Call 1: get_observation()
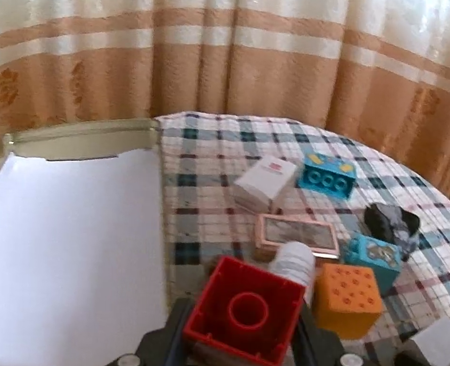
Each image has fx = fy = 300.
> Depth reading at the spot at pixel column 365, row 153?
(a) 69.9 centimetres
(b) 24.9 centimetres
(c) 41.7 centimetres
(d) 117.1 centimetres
(c) 41.7 centimetres
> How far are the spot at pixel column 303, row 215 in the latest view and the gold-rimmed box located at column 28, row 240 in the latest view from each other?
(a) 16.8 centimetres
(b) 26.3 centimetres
(b) 26.3 centimetres
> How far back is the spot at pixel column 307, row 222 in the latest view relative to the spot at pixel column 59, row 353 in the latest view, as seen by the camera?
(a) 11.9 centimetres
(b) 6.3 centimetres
(a) 11.9 centimetres
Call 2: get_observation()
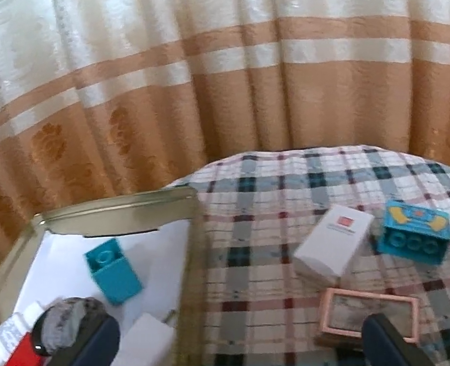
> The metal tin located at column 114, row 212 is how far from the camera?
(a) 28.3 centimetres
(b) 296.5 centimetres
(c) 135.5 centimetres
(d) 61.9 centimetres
(a) 28.3 centimetres
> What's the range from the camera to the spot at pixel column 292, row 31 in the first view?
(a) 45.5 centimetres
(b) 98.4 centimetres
(a) 45.5 centimetres
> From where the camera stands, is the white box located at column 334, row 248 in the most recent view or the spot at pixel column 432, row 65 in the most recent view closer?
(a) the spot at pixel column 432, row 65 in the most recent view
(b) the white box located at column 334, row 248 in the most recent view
(b) the white box located at column 334, row 248 in the most recent view
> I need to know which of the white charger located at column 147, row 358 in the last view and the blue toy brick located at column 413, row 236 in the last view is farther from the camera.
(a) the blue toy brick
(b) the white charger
(a) the blue toy brick
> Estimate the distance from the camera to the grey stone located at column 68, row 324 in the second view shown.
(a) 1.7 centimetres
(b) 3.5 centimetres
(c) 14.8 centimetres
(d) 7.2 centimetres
(c) 14.8 centimetres
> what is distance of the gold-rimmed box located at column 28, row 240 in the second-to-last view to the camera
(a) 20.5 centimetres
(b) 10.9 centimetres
(a) 20.5 centimetres
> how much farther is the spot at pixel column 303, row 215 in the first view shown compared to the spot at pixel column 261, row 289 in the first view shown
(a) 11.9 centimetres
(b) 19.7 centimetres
(b) 19.7 centimetres
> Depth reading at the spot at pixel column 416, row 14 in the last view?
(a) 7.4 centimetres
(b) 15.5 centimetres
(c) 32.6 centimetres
(c) 32.6 centimetres
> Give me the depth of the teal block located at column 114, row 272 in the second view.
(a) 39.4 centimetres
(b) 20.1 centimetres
(b) 20.1 centimetres
